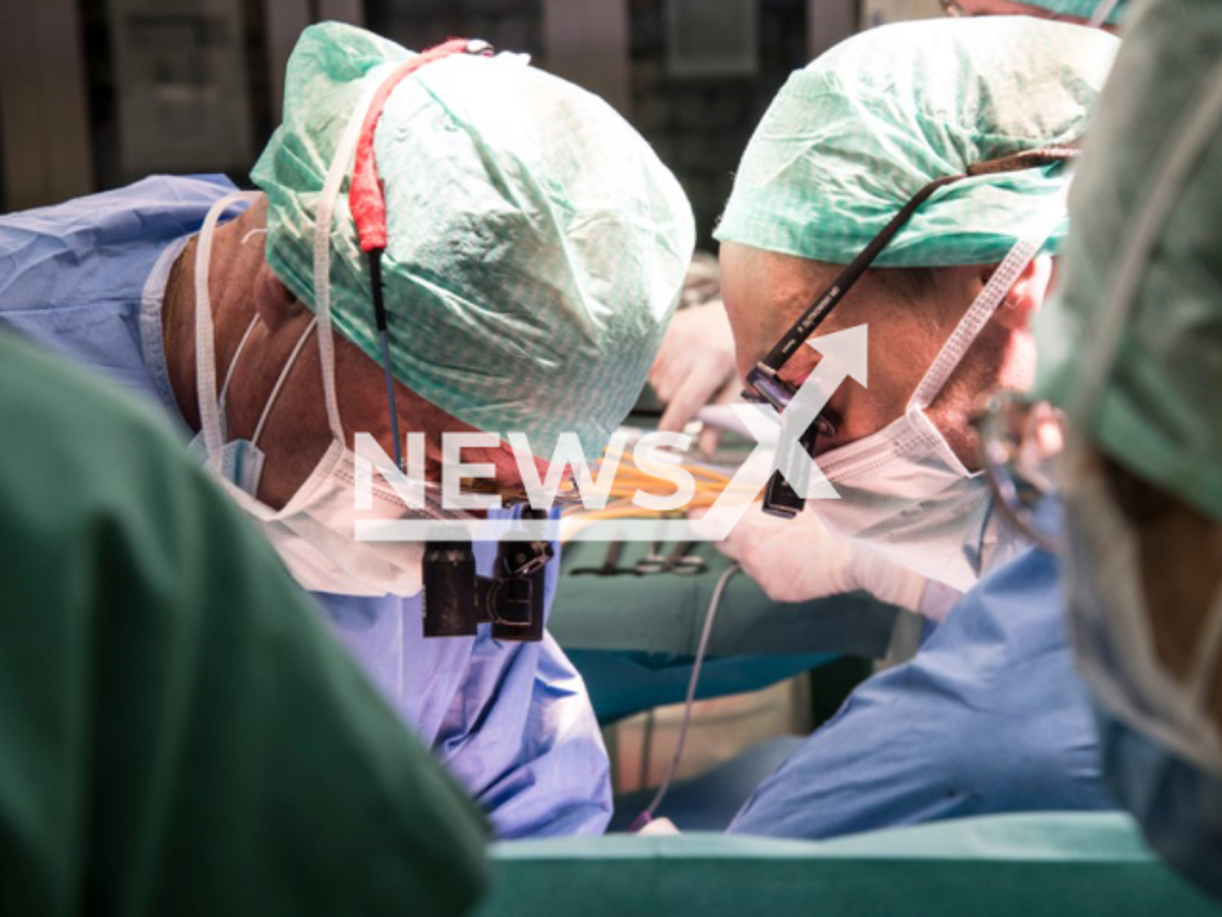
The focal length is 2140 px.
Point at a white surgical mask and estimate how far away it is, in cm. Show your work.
Pixel: (337, 472)
Edge pixels: (256, 193), (340, 591)
Apparent size = √((340 - 256)² + (591 - 193)²) = 407 px
Physical size ≈ 22.0 cm
Depth = focal length × physical size / apparent size = 2140 × 22.0 / 407 = 115.7 cm
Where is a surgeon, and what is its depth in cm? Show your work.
Pixel: (907, 436)
Edge pixels: (907, 23), (936, 814)
Apparent size = √((936 - 907)² + (814 - 23)²) = 792 px
Physical size ≈ 40.3 cm
Depth = focal length × physical size / apparent size = 2140 × 40.3 / 792 = 108.9 cm
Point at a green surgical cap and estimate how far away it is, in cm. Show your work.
Pixel: (485, 234)
Edge pixels: (291, 65), (646, 371)
Apparent size = √((646 - 291)² + (371 - 65)²) = 469 px
Physical size ≈ 23.9 cm
Depth = focal length × physical size / apparent size = 2140 × 23.9 / 469 = 109.1 cm
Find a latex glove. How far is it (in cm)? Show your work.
Pixel: (814, 562)
Edge pixels: (697, 526), (923, 593)
Apparent size = √((923 - 697)² + (593 - 526)²) = 236 px
Physical size ≈ 16.8 cm
Depth = focal length × physical size / apparent size = 2140 × 16.8 / 236 = 152.3 cm
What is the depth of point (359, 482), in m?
1.139
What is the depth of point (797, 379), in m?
1.143
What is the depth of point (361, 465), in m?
1.135
